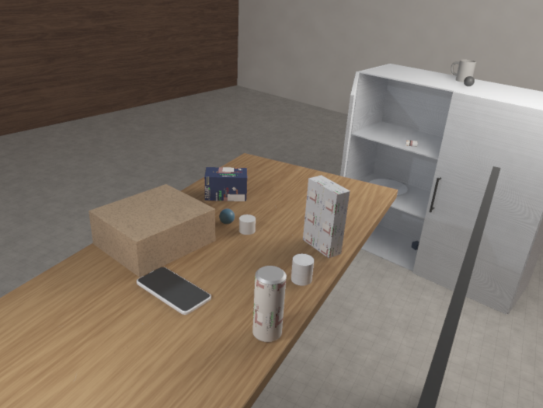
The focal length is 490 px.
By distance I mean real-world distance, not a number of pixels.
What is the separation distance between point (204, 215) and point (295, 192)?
0.40 metres

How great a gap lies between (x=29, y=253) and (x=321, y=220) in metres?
1.78

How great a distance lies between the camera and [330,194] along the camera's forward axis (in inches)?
42.23

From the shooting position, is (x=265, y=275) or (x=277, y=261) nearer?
(x=265, y=275)

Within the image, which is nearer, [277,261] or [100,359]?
[100,359]

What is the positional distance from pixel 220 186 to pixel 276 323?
1.877 ft

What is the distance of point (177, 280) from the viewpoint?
101.1 cm

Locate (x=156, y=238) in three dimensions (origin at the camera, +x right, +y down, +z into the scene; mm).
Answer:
(-242, 74, 1025)

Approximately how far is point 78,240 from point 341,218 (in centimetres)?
179.1

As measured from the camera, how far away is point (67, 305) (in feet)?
3.06

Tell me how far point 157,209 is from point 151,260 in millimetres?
133

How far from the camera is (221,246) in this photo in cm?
115.1

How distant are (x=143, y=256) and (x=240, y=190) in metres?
0.41

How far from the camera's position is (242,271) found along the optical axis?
3.494 ft

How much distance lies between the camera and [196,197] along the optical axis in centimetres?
137.8

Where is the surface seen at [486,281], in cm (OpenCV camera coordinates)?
(93.1, 33.7, 212.6)

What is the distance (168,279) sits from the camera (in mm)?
1012

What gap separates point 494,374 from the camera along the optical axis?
1.80 m

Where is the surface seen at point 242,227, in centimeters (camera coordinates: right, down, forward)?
(-7.1, 5.7, 120.0)

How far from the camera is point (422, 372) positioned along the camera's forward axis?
5.876 ft
